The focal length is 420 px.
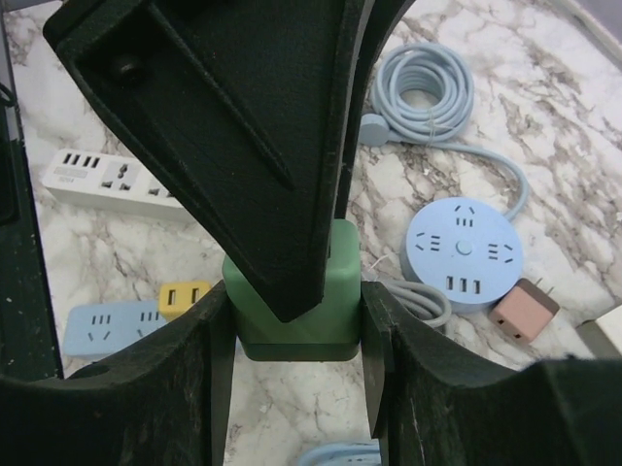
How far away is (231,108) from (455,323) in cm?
34.4

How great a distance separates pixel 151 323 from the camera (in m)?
0.361

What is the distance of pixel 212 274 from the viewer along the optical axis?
0.410m

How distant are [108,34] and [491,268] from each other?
362 millimetres

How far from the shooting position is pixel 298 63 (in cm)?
9.3

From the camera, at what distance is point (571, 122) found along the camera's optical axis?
0.486 metres

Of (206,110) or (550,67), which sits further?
(550,67)

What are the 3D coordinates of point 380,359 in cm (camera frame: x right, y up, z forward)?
(1.7, -3.1, 10.2)

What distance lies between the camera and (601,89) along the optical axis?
0.508 meters

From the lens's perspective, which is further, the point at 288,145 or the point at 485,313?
the point at 485,313

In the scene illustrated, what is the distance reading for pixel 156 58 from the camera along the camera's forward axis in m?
0.093

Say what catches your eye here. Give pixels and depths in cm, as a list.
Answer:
- round blue socket hub [462, 251]: 38.2 cm

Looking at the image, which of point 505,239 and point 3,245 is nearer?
point 505,239

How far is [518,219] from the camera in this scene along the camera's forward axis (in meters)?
0.430

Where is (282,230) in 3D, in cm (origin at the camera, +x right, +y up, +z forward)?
(-0.7, 0.1, 10.4)

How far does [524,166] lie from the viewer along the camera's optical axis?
1.506ft

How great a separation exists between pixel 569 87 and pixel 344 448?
1.609ft

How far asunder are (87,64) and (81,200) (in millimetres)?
395
